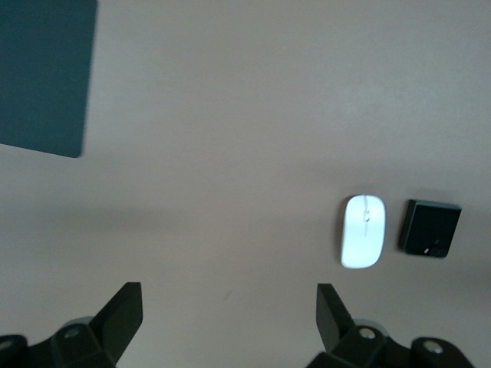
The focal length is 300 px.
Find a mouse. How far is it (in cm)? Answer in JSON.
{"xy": [364, 229], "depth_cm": 41.6}
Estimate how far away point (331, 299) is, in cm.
13.1
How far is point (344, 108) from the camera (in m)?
0.41
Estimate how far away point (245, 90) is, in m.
0.39
